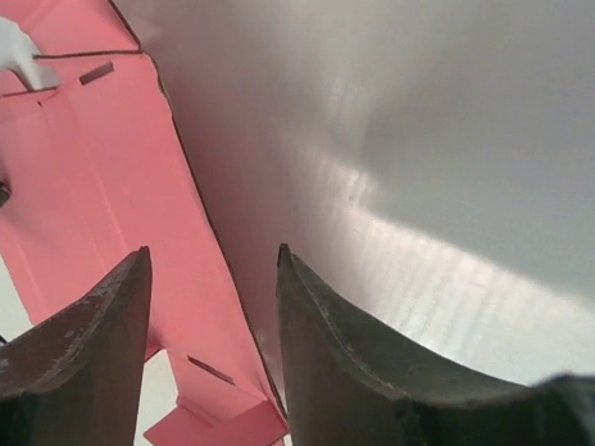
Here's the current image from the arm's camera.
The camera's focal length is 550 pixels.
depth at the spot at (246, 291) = 21 cm
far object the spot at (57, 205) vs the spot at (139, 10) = the spot at (57, 205)
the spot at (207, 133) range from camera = 18 cm
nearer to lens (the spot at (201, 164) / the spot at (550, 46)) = the spot at (550, 46)
